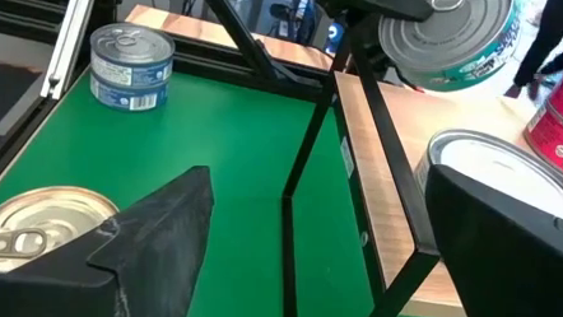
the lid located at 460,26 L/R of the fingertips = right
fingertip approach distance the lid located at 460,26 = 167 millimetres
